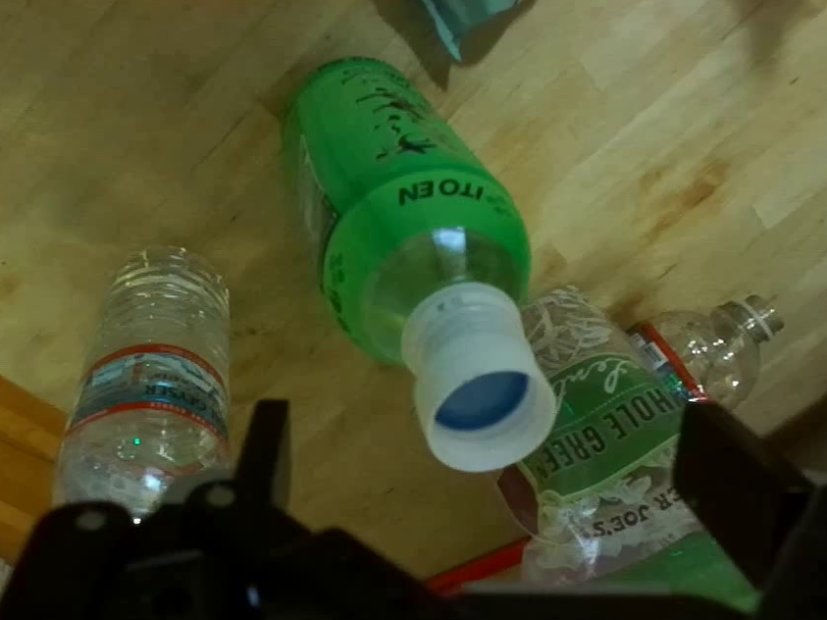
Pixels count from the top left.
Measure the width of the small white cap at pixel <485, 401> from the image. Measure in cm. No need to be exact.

Somewhere near 3cm.

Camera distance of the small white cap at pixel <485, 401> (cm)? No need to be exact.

18cm.

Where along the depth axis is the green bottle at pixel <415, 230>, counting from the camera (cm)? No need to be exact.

Its depth is about 19cm.

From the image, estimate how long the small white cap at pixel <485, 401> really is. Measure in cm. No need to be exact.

That's around 5cm.

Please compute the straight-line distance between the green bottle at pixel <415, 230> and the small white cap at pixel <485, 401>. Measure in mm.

That's roughly 50mm.

